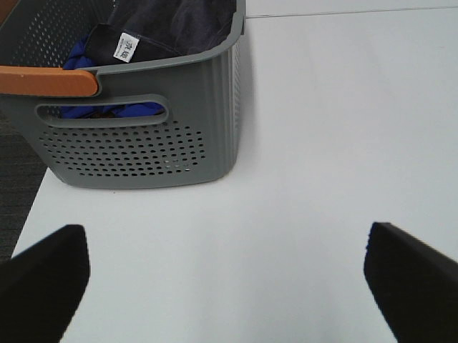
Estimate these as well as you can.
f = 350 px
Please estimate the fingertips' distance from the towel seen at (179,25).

The gap is 445 mm.

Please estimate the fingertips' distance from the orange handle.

The gap is 242 mm.

